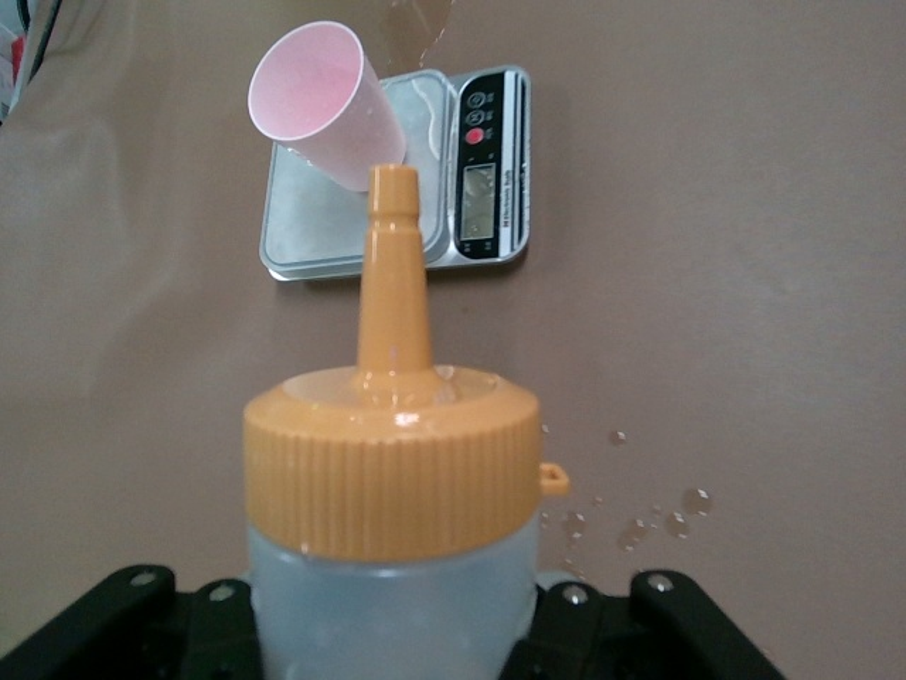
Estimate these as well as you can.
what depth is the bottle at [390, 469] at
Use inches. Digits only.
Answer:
3.0
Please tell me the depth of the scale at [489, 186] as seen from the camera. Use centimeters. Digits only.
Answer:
37.0
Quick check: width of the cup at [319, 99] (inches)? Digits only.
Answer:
2.8
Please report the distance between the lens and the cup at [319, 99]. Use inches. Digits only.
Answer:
13.6
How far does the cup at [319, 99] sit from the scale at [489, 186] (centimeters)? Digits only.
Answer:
12.2
